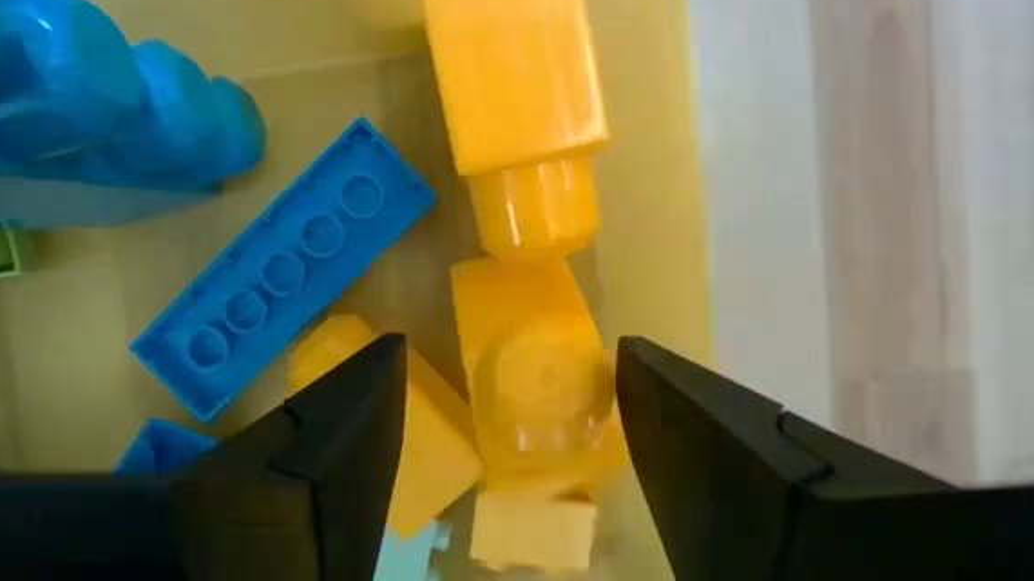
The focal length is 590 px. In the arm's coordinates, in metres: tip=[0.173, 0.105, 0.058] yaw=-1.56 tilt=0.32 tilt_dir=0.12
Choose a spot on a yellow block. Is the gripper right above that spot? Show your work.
Yellow block: pixel (507, 29)
Going straight down, the gripper lands at: (514, 348)
Offset right in the picture ~ -0.002 m
Offset up in the picture ~ 0.063 m
Picture right, in the arm's axes = (cos(yaw), sin(yaw)) = (cos(-1.56), sin(-1.56)) = (0.011, -1.000)
Picture up, in the arm's axes = (-sin(yaw), cos(yaw)) = (1.000, 0.011)
Move = offset right * picture right + offset up * picture up = -0.002 * (0.011, -1.000) + 0.063 * (1.000, 0.011) = (0.063, 0.003) m
Goal = tip + move = (0.173, 0.105) + (0.063, 0.003) = (0.236, 0.108) m
Length of the move = sqrt(0.063**2 + 0.003**2) = 0.063 m
Lined up (within 0.02 m)? 0.063 >= 0.02, so no
